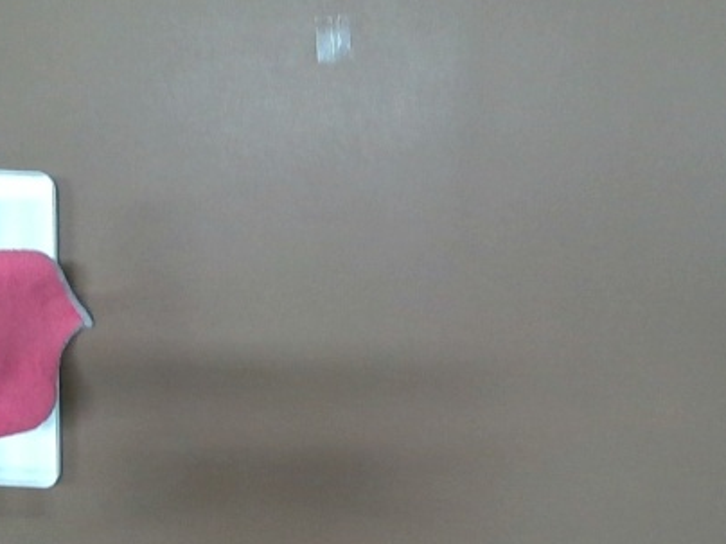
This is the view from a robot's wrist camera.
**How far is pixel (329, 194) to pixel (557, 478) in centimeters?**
28.3 centimeters

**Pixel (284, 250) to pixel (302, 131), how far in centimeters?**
8.5 centimeters

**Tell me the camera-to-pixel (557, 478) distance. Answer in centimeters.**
54.8 centimeters

